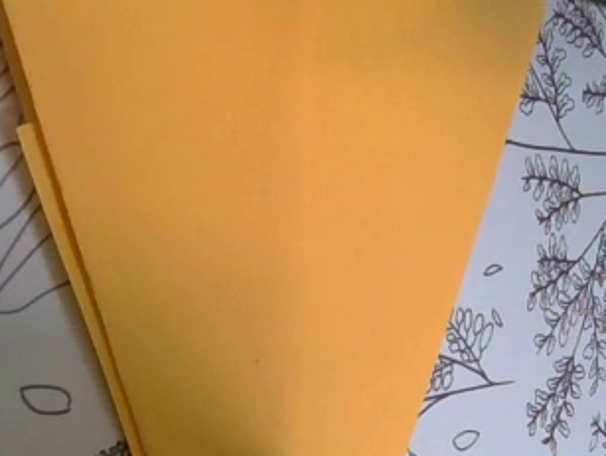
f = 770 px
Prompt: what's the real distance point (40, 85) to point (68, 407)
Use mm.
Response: 32 mm

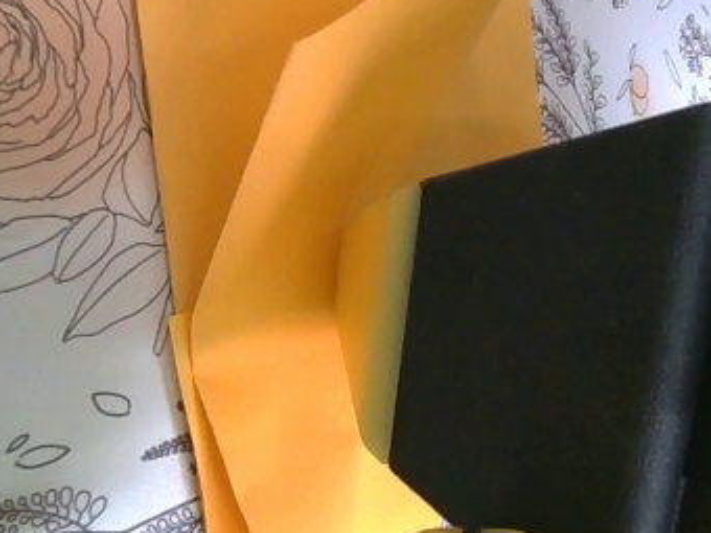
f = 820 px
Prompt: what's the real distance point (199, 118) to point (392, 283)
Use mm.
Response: 40 mm

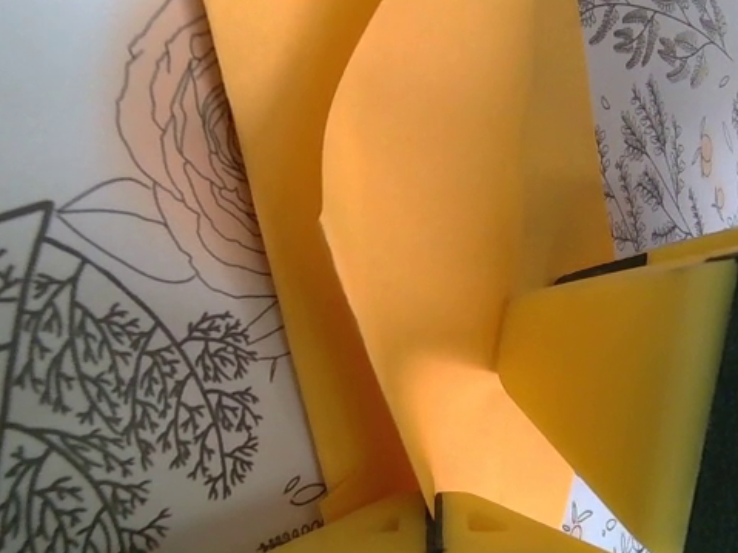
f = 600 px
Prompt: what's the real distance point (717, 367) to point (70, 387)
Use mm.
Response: 68 mm

